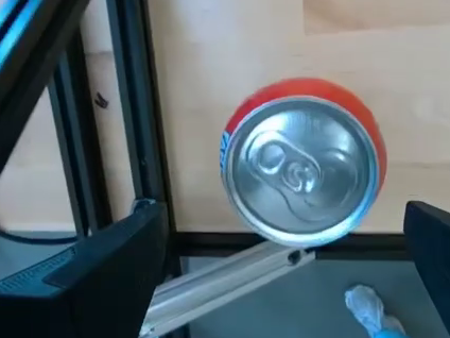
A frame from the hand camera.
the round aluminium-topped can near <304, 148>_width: 59 millimetres
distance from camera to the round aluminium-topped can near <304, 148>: 120 millimetres
